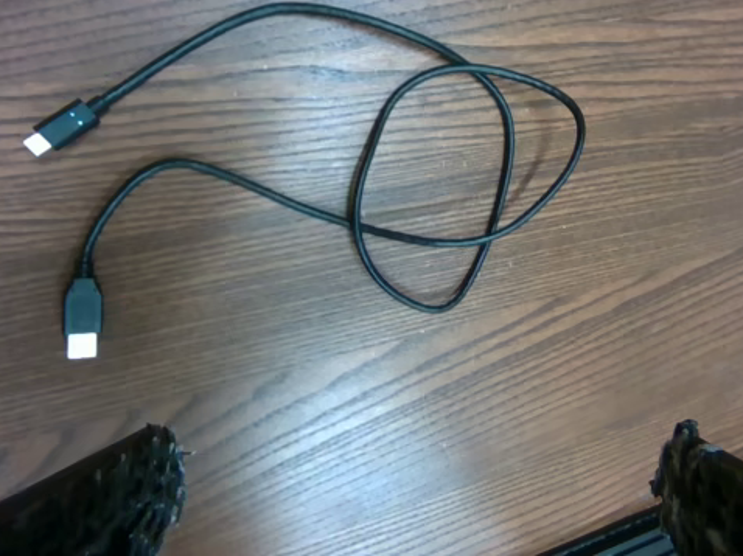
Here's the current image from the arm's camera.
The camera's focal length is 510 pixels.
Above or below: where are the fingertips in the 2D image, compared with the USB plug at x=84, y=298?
Below
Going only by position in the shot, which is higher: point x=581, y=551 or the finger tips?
The finger tips
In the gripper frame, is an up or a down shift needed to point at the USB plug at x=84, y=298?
Down
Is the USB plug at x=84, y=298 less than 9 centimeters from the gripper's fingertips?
No
